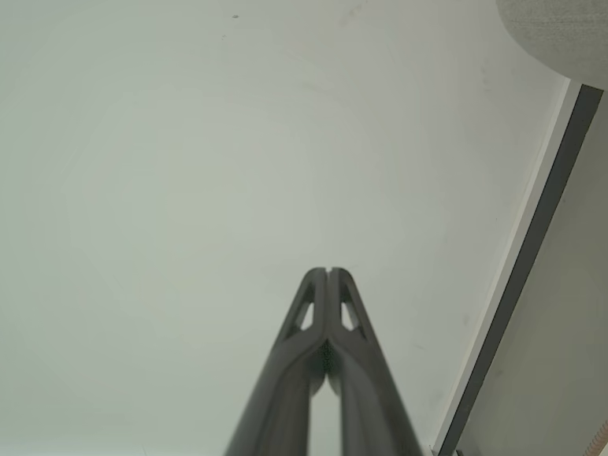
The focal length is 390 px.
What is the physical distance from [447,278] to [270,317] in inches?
14.96

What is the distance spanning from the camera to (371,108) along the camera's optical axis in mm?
622

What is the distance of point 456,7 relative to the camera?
55.7 cm

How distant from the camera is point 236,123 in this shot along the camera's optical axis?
2.086 feet

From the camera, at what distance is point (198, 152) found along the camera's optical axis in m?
0.658

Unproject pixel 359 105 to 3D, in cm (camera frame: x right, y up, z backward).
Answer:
(8.8, 19.5, -62.0)

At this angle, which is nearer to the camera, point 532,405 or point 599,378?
point 599,378

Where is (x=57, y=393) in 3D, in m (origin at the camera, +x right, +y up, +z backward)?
(-0.589, -0.395, -0.920)

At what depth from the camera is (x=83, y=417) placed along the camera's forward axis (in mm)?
960

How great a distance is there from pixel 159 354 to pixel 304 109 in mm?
618

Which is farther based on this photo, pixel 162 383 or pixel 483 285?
pixel 162 383

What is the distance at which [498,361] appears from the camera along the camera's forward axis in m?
0.847

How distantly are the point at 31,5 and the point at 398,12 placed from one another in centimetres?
51.4

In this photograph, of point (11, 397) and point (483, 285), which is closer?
point (483, 285)

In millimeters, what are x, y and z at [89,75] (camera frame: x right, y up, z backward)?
(-320, 228, -606)

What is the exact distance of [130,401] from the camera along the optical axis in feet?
3.053

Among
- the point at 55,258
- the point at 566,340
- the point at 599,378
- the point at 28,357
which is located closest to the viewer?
the point at 599,378

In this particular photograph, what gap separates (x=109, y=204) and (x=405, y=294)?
58.8cm

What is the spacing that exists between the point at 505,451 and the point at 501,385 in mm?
144

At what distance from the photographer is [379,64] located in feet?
1.948

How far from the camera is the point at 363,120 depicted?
632 millimetres

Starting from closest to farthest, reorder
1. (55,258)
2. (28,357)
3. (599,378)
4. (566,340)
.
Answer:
1. (599,378)
2. (566,340)
3. (55,258)
4. (28,357)

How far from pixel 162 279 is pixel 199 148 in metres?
0.282
